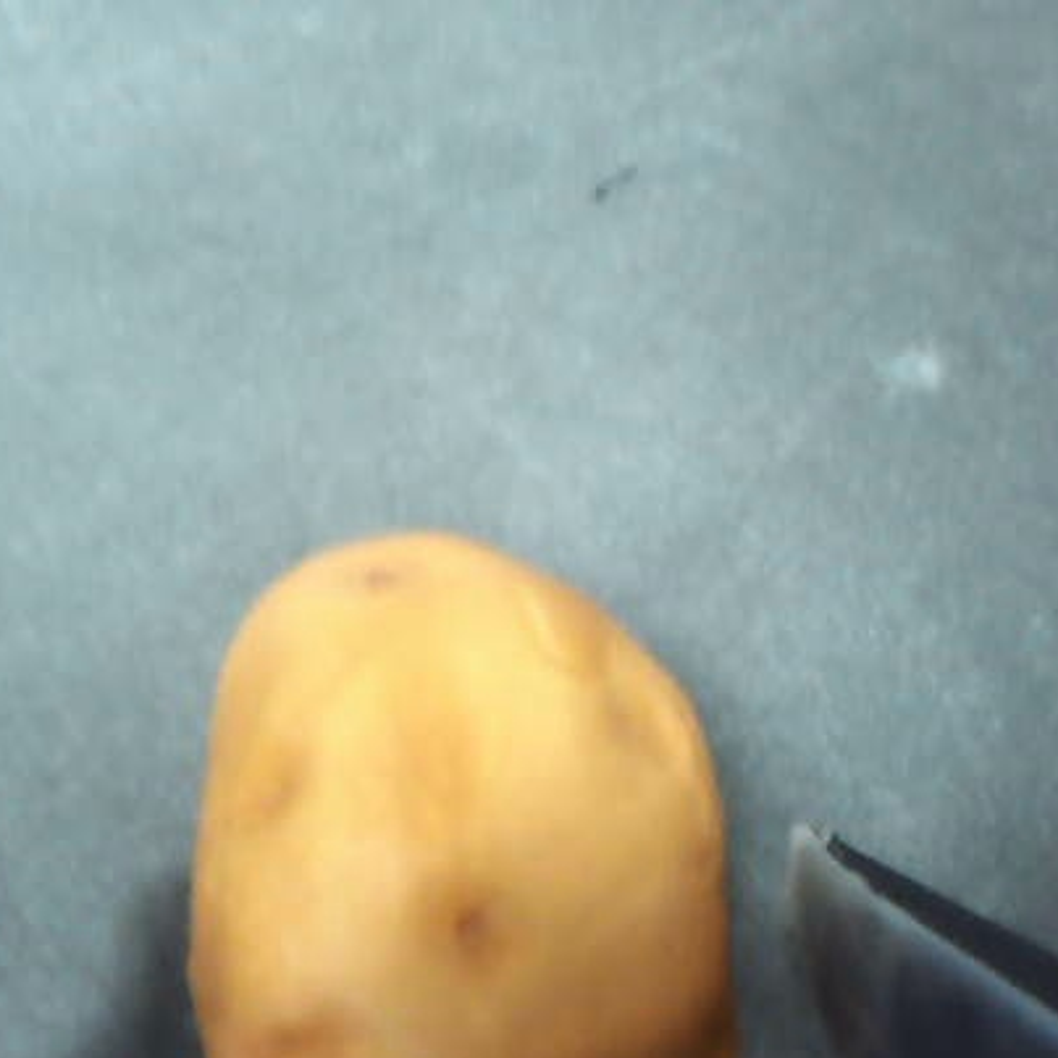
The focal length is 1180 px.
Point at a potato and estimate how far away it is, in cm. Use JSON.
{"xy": [458, 956], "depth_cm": 10.6}
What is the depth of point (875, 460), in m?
0.208
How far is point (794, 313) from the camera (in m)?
0.226
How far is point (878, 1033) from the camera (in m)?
0.116
